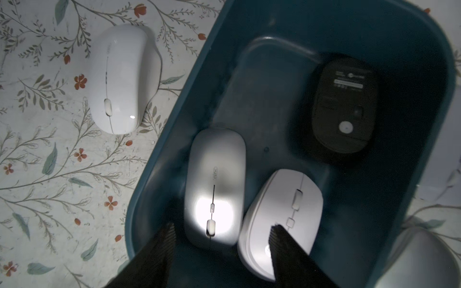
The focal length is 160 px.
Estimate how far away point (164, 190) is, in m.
0.14
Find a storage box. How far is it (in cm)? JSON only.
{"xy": [411, 37], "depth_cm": 11.6}
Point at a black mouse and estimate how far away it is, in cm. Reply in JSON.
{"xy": [345, 105], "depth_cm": 13.9}
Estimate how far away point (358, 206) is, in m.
0.13
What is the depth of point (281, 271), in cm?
8.1
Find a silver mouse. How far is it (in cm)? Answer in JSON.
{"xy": [215, 184], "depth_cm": 14.8}
